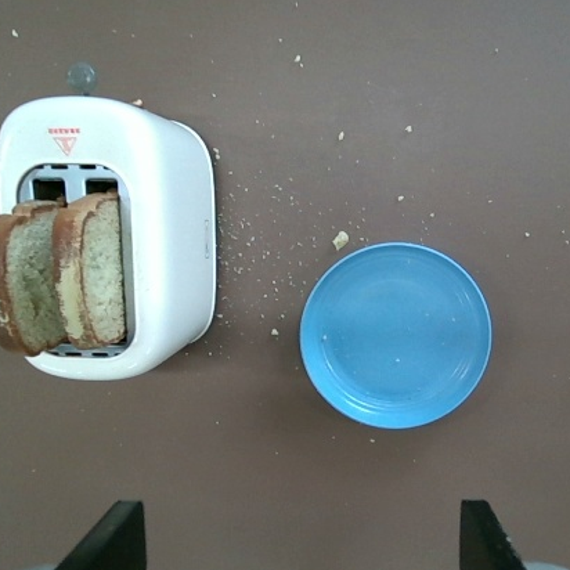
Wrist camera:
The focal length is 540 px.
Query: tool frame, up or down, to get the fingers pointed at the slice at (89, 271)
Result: It's up in the gripper's frame.
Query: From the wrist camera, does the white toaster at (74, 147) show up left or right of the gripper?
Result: From what I can see, left.
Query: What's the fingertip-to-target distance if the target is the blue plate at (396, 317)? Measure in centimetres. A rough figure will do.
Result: It measures 41 cm.
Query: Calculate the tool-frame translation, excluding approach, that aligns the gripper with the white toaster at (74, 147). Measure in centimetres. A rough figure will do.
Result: Shift 19 cm left and 16 cm up.
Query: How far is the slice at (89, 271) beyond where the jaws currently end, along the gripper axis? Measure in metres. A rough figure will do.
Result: Looks like 0.20 m.
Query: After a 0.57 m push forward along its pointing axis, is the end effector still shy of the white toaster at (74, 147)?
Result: no
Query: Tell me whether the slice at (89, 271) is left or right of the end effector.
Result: Left, no doubt.
